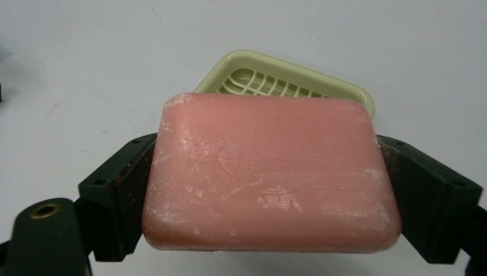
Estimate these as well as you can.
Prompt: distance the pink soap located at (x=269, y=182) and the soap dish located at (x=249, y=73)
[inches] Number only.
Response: 6

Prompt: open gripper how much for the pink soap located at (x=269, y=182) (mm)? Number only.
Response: 49

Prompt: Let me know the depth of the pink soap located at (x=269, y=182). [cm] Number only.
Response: 7

